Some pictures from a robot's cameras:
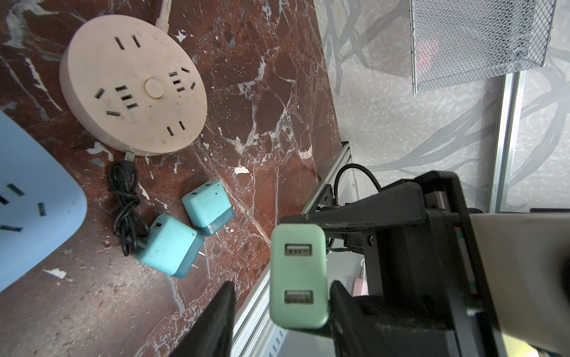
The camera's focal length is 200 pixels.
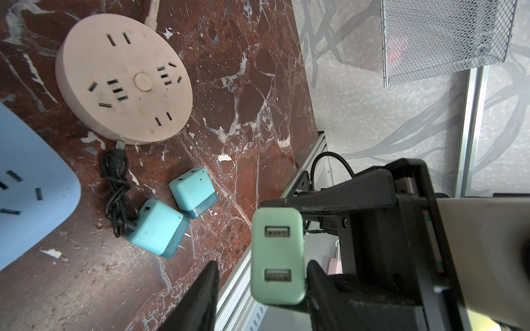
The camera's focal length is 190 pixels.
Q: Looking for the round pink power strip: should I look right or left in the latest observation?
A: left
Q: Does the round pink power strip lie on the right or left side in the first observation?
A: left
